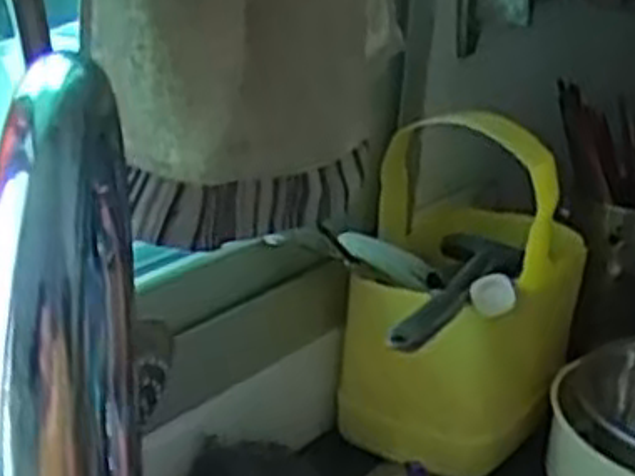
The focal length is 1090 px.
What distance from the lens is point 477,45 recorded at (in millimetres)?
811

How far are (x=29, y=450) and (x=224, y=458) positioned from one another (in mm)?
405

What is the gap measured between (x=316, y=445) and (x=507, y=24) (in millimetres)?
340

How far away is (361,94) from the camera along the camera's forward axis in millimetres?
684

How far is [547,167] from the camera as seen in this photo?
73.6 cm

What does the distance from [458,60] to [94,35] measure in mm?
371

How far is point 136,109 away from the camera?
20.27 inches

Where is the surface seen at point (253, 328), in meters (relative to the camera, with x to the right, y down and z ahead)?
(-0.043, 0.060, 0.716)

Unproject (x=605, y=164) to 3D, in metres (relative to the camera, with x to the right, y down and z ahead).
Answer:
(0.221, -0.055, 0.861)

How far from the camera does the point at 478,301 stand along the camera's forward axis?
694 millimetres

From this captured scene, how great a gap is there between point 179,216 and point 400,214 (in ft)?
0.977

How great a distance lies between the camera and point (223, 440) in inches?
27.04

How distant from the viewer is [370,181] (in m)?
0.747

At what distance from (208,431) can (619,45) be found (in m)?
0.550

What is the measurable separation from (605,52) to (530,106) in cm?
12.5

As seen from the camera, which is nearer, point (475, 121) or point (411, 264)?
point (475, 121)

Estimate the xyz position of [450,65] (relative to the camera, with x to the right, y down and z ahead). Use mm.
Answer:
(94, -121, 794)

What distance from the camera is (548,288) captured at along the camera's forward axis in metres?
0.794

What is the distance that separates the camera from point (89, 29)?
49.9 centimetres
